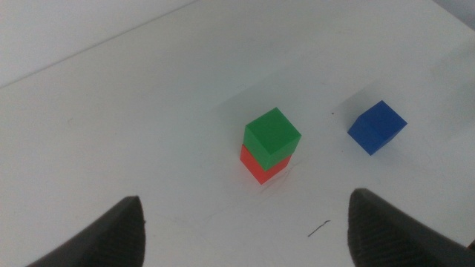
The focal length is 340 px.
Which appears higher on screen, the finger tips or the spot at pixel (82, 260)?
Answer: The finger tips
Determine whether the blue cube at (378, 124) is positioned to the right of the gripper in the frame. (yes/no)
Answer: Yes
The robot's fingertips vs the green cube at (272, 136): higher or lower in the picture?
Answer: Lower
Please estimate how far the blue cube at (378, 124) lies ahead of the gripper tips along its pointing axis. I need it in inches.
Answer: 13.1
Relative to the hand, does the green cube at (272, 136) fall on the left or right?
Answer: right
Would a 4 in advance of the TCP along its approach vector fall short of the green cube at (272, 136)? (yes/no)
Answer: Yes
